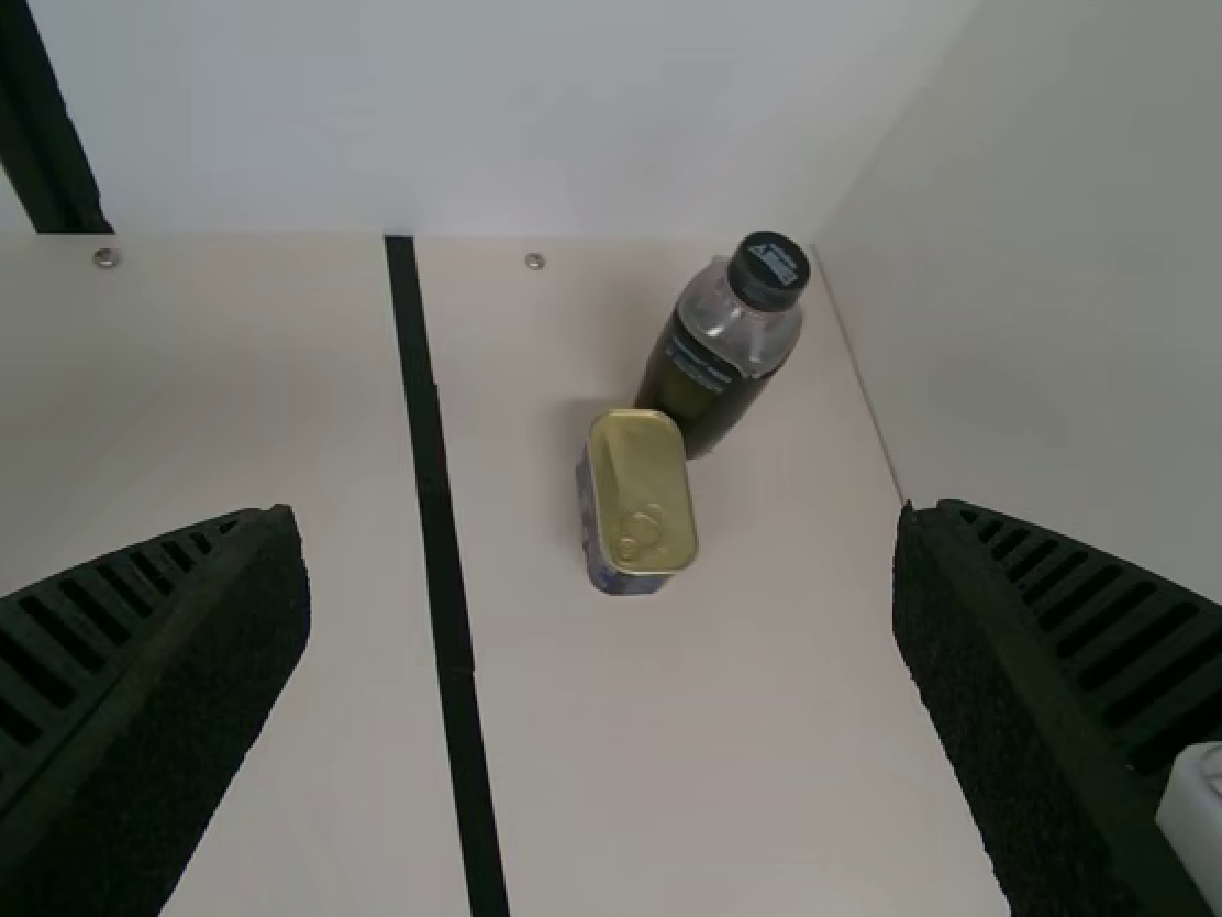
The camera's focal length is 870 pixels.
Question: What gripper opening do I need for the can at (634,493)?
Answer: 6.1 centimeters

